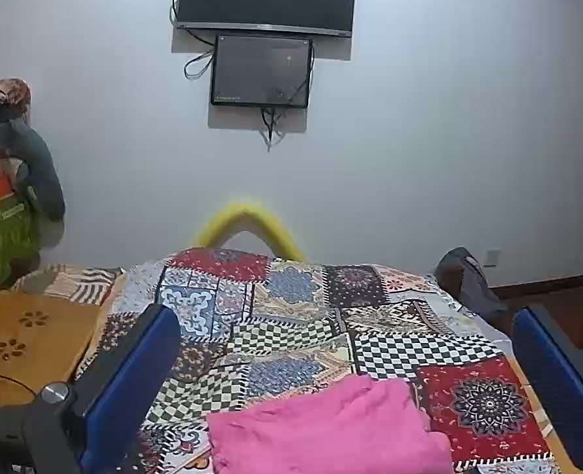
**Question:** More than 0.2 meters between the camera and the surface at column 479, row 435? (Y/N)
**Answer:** Y

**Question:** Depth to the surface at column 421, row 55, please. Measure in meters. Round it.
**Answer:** 1.60 meters

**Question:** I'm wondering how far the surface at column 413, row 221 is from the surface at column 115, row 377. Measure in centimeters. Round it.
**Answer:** 186 centimeters

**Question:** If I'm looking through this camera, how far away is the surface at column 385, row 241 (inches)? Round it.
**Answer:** 73 inches

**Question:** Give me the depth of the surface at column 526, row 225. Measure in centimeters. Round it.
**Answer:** 193 centimeters

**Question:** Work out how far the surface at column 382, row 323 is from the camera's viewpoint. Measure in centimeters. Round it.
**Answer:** 80 centimeters

